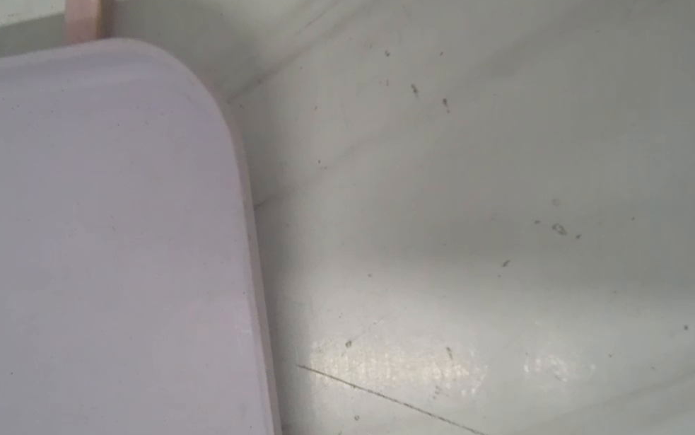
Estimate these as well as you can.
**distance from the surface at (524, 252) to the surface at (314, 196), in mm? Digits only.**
64

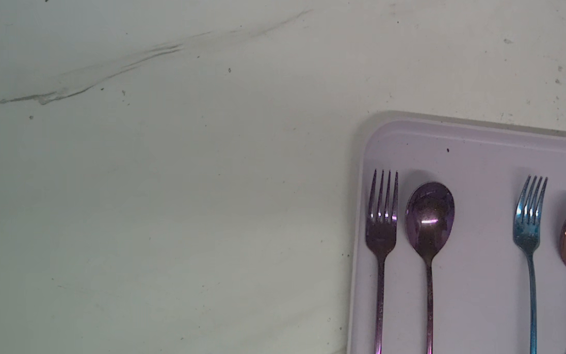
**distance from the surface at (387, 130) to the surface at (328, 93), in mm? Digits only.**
55

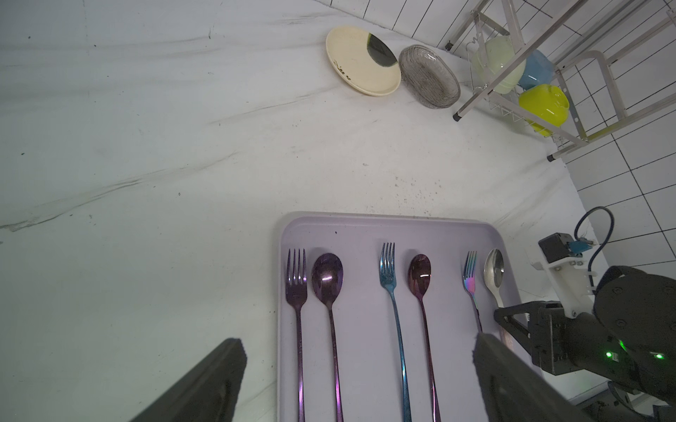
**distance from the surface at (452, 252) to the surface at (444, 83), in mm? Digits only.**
360

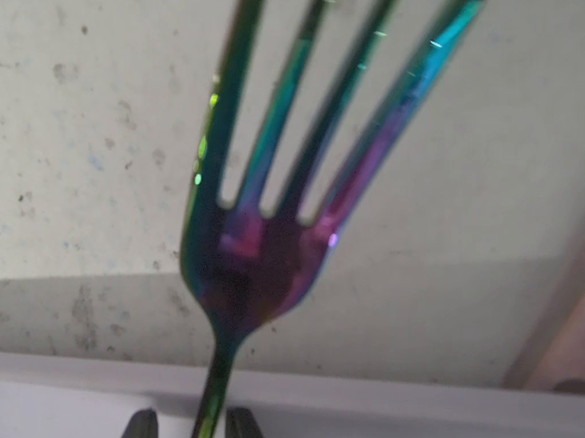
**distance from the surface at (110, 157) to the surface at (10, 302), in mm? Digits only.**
54

